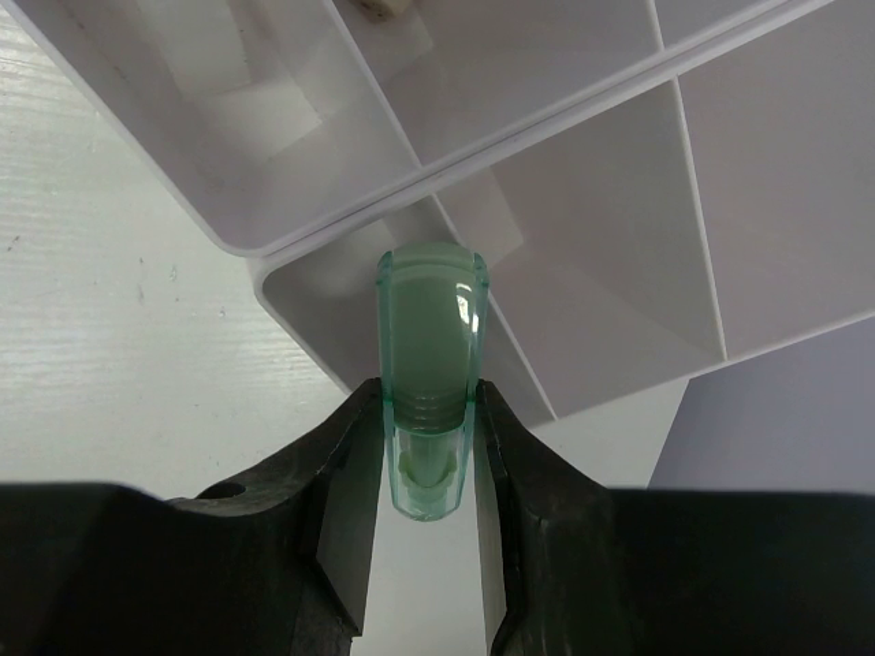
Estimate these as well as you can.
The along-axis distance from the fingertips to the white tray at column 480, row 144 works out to 2.2 centimetres.
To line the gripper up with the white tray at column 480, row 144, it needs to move 1.2 centimetres right.
